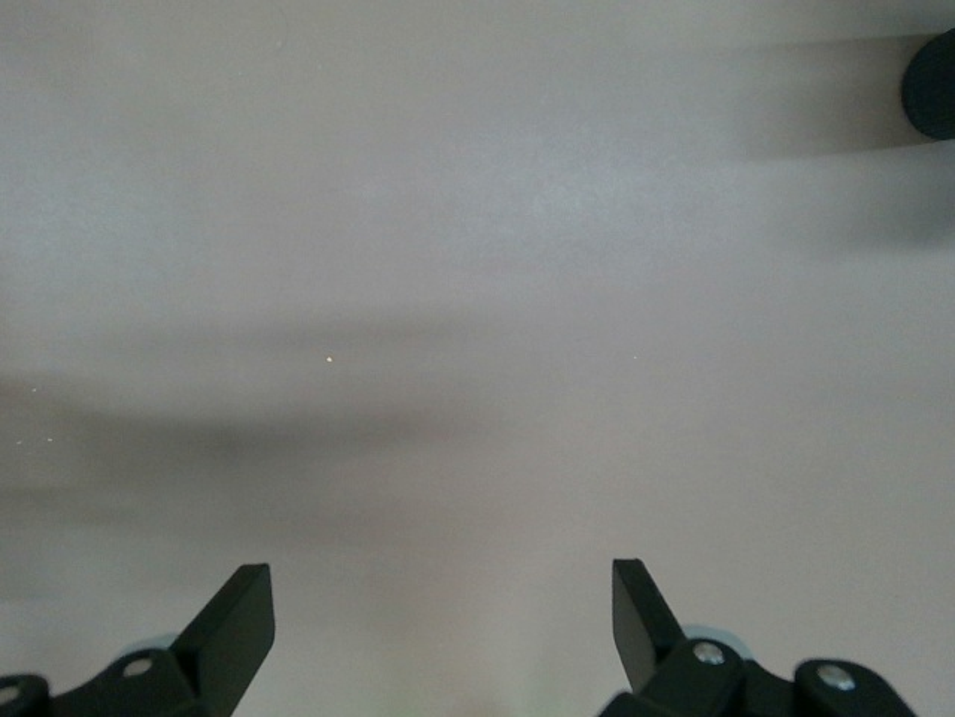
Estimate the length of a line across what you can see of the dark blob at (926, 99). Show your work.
True size ≈ 8.1 cm
Endpoints: (926, 42), (926, 136)
Size in pixels = 136 − 42 = 94 px
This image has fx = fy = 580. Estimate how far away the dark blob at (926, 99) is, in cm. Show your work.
Depth = focal length × true size / size in pixels = 580 × 8.1 / 94 = 50.0 cm
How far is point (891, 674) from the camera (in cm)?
65.6
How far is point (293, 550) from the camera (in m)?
0.637
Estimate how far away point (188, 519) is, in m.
0.632
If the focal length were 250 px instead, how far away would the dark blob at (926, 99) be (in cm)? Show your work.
Depth = focal length × true size / size in pixels = 250 × 8.1 / 94 = 21.5 cm
